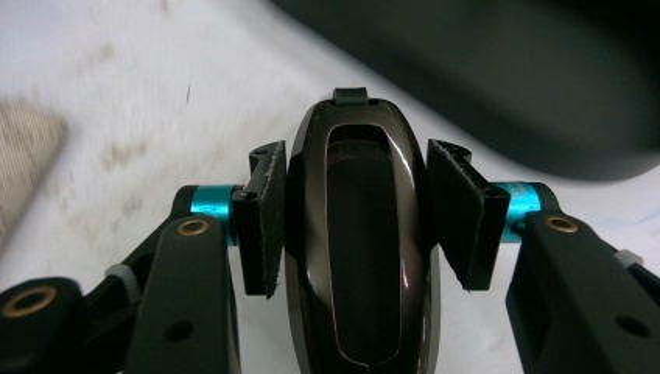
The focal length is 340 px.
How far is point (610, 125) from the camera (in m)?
0.18
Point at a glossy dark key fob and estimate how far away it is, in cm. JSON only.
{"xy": [358, 234], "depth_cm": 9.5}
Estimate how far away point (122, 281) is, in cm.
6.8
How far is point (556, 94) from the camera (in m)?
0.19
